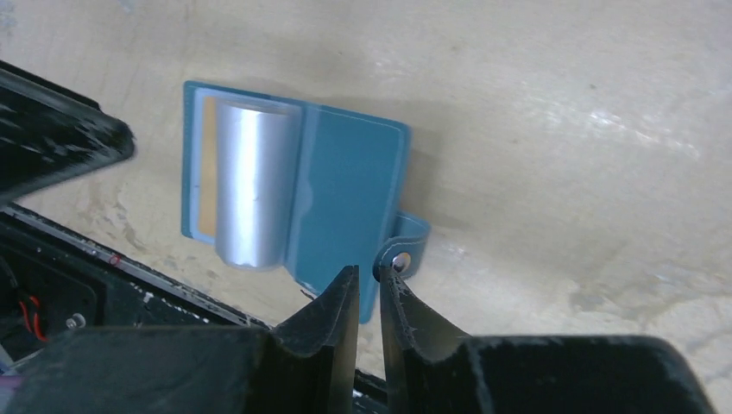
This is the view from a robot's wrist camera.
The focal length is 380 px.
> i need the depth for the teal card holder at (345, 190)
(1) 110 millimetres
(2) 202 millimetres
(2) 202 millimetres
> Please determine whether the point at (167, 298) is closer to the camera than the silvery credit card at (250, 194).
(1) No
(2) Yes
(1) No
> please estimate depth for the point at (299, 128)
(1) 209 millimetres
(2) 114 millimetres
(1) 209 millimetres
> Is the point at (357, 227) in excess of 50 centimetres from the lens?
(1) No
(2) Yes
(1) No
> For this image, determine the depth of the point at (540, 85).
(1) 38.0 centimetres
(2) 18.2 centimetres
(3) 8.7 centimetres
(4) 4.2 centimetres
(2) 18.2 centimetres
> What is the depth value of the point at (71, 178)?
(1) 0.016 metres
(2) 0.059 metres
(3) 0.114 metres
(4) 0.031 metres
(3) 0.114 metres
